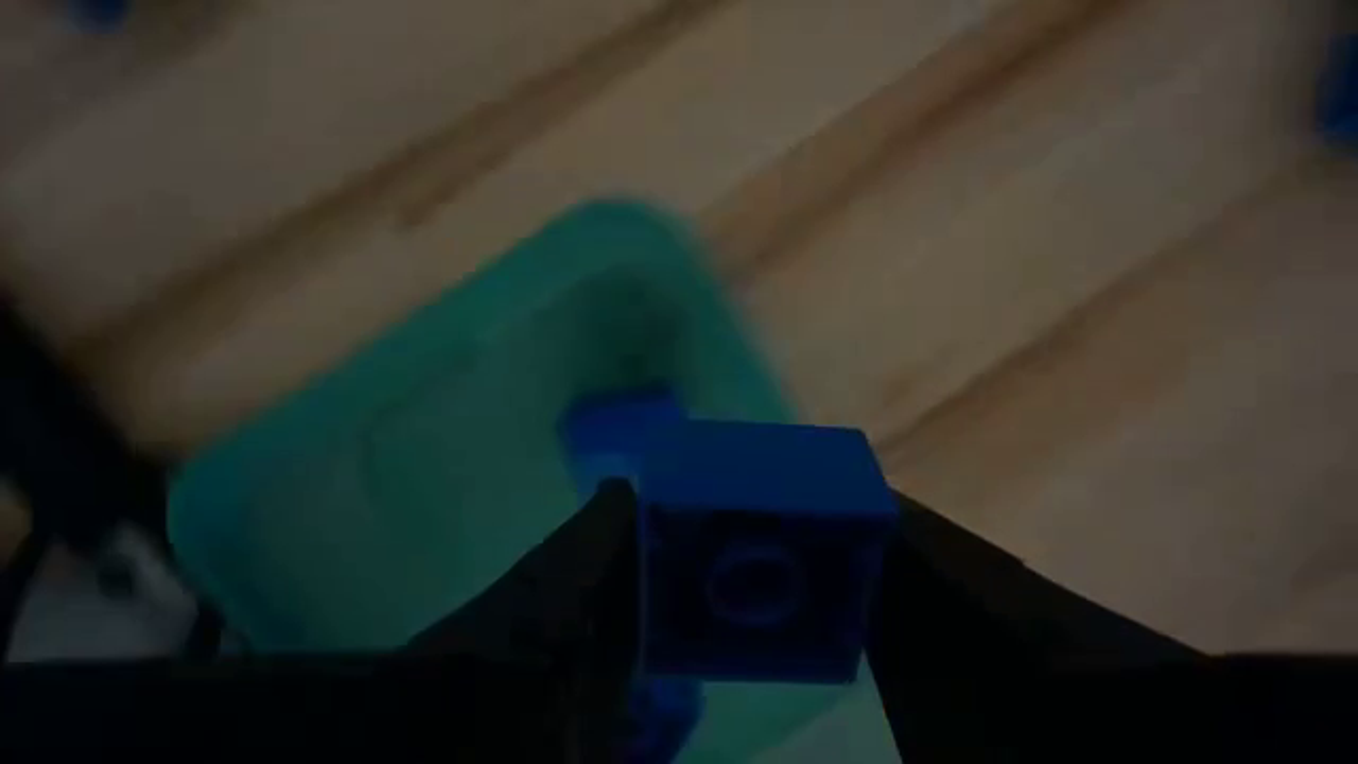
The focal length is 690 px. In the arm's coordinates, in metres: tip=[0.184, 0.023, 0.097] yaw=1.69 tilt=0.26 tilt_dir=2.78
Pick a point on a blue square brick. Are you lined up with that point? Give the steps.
Blue square brick: at (758, 546)
Going straight down, the gripper lands at: (747, 508)
Offset right in the image ≈ -0.005 m
Offset up in the image ≈ 0.004 m
Image right, in the arm's axes = (cos(yaw), sin(yaw)) = (cos(1.69), sin(1.69)) = (-0.119, 0.993)
Image up, in the arm's axes = (-sin(yaw), cos(yaw)) = (-0.993, -0.119)
Move = offset right × image right + offset up × image up = -0.005 × (-0.119, 0.993) + 0.004 × (-0.993, -0.119) = (-0.003, -0.005) m
Goal = tip + move = (0.184, 0.023) + (-0.003, -0.005) = (0.181, 0.018) m
Distance to move = √((-0.003)² + (-0.005)²) = 0.006 m
Lined up (within 0.02 m)? 0.006 < 0.02, so yes
